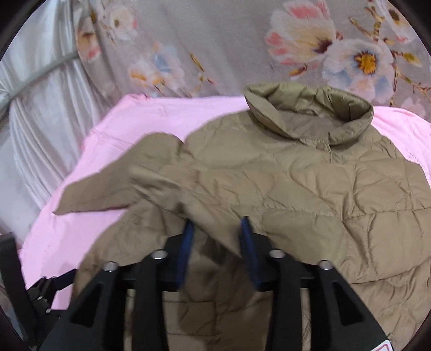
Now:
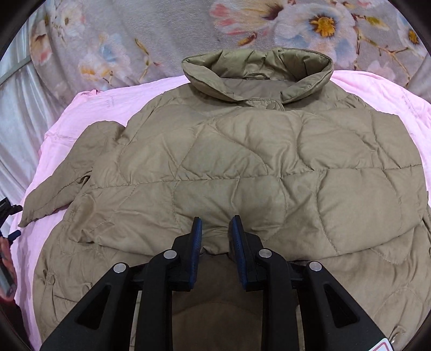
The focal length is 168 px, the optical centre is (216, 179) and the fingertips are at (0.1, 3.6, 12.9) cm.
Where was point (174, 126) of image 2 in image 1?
[238, 153]
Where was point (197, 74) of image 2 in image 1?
[262, 108]
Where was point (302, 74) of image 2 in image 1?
[346, 115]
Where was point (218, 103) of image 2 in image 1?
[276, 136]
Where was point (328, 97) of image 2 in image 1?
[365, 139]
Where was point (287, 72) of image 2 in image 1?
[333, 111]
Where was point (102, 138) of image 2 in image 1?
[163, 150]
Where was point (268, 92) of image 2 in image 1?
[317, 130]
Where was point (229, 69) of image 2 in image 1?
[284, 102]
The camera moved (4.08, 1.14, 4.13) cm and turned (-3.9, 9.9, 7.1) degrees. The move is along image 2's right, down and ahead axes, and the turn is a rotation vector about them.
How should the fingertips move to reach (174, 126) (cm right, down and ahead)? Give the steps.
In image 1: (238, 153)
Lens distortion: too large to triangulate
Depth by eye: about 19.4 cm
Right of the camera: about -5.1 cm
Down from the camera: about -6.5 cm
From the fingertips = (right, down, depth) - fingertips = (-5.1, -6.5, 19.4) - (0.1, 3.6, 12.9) = (-5.2, -10.1, 6.5) cm
Between the fingers? no
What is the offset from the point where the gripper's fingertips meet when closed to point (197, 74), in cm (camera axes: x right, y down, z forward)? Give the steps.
In image 1: (262, 108)
Lens distortion: too large to triangulate
Depth by eye: about 20.3 cm
Right of the camera: about -2.6 cm
Down from the camera: about -14.8 cm
From the fingertips = (right, down, depth) - fingertips = (-2.6, -14.8, 20.3) - (0.1, 3.6, 12.9) = (-2.7, -18.4, 7.4) cm
Between the fingers? no
